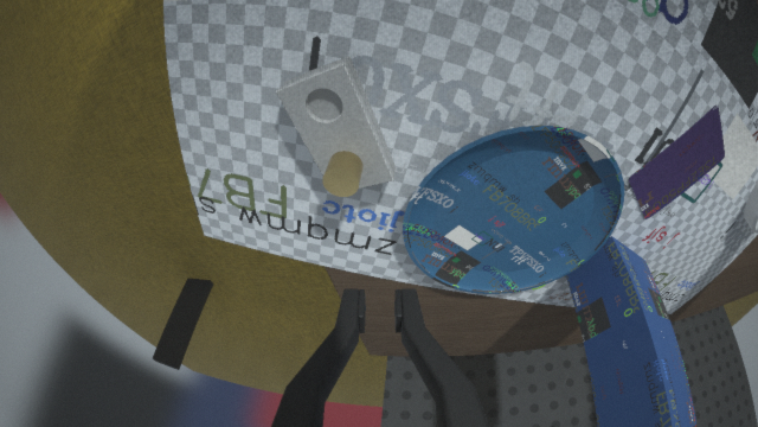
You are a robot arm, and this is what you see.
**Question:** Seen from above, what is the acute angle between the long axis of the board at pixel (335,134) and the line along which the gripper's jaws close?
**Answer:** 70°

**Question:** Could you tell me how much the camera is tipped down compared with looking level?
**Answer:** 45°

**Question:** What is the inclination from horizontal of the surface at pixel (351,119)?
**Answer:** 0°

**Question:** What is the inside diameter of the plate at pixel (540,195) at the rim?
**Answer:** 0.14m

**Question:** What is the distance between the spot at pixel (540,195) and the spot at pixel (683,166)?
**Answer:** 0.11m

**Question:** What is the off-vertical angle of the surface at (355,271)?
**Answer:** 89°

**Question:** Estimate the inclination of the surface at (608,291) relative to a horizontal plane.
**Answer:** 90°

